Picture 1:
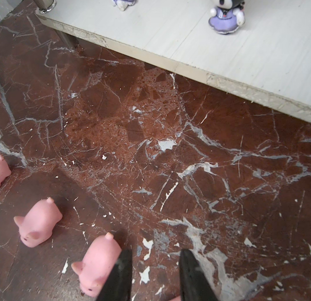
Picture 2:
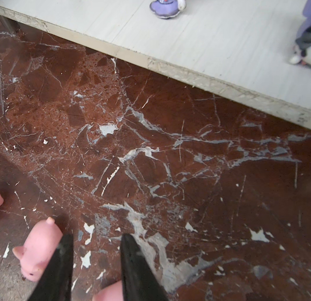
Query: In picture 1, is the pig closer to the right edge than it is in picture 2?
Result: yes
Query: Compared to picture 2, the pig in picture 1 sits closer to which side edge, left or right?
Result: right
